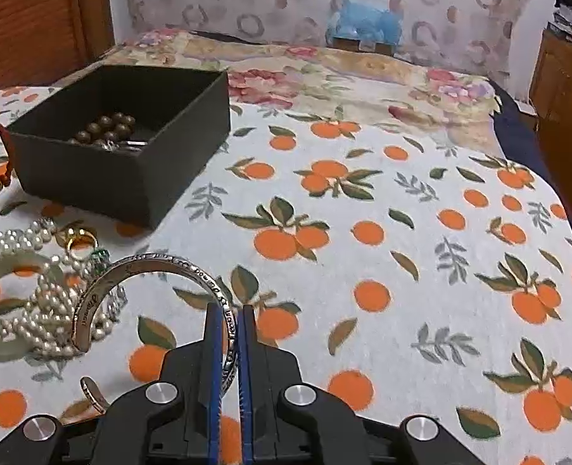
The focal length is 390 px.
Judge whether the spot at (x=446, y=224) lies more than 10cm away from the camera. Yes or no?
Yes.

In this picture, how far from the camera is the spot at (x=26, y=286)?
19.2cm.

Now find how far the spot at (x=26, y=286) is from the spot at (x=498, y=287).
28.5cm.

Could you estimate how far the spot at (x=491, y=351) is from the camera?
18.2cm.

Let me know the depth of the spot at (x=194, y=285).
20.5cm.

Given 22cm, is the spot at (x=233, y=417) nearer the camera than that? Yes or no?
Yes.

